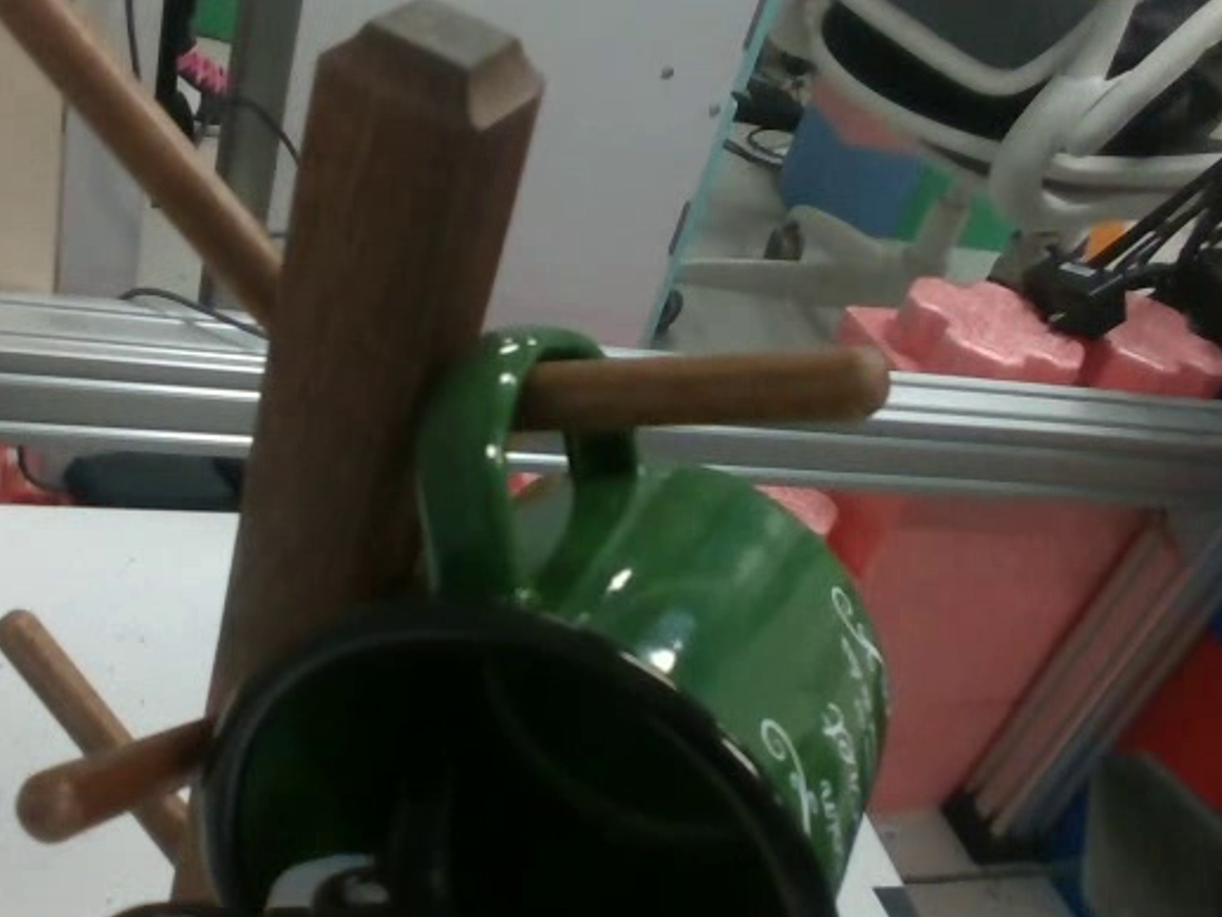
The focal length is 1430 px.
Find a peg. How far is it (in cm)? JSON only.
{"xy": [712, 391], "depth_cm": 17.9}
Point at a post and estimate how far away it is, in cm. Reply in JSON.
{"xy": [358, 367], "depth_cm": 19.5}
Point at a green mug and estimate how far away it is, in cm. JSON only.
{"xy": [712, 625], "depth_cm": 18.9}
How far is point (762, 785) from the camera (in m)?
0.170
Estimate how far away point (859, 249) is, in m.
2.133
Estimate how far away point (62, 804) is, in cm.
18.1
